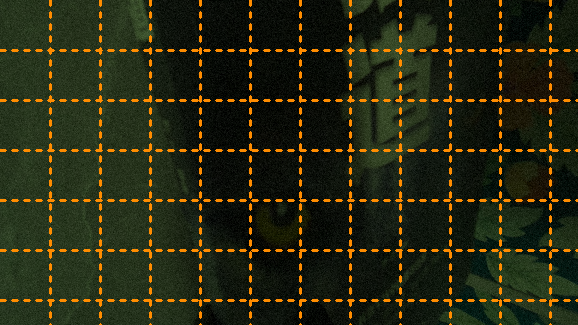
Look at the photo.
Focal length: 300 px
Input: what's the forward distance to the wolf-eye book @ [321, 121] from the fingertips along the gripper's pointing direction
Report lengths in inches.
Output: 0.6 inches
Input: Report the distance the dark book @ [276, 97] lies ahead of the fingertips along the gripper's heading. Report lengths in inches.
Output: 0.3 inches
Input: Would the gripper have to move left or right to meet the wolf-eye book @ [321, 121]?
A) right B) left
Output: A)
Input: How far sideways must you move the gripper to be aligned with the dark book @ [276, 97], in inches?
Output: 0.2 inches right
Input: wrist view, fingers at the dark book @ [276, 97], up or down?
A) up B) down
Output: A)
